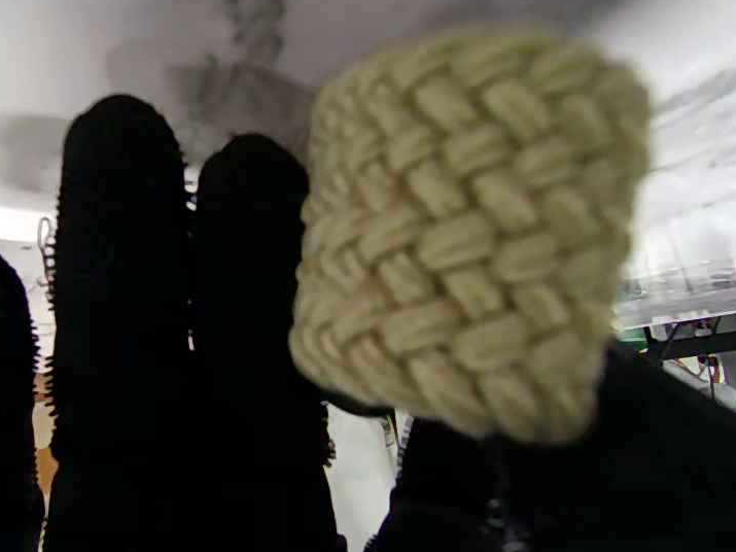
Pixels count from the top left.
hey which is further back, the spot at pixel (725, 59) or the spot at pixel (125, 158)
A: the spot at pixel (725, 59) B: the spot at pixel (125, 158)
Answer: A
Give me the depth of the spot at pixel (388, 34).
A: 8.3 cm B: 5.5 cm
Answer: A
Where along the depth axis is the spot at pixel (123, 257), counting from the camera?
A: 7.0 cm B: 3.8 cm
Answer: A
Estimate the distance that separates the spot at pixel (725, 59) and the spot at pixel (164, 103).
A: 9.6 cm B: 16.0 cm C: 26.9 cm
Answer: A
What's the distance from my viewpoint to the spot at pixel (251, 73)?
A: 15.6 cm B: 54.7 cm C: 29.2 cm D: 8.3 cm
Answer: D
The spot at pixel (282, 138) is how far from the camera?
A: 2.5 cm B: 5.2 cm C: 1.2 cm D: 10.6 cm
Answer: D
Kindly provide the distance between the spot at pixel (388, 34) and the spot at pixel (251, 73). Report lengths in centimetres.
Answer: 2.0 cm.
Work out how far the spot at pixel (164, 103) is from the camera's viewpoint.
A: 17.8 cm B: 8.4 cm
Answer: B
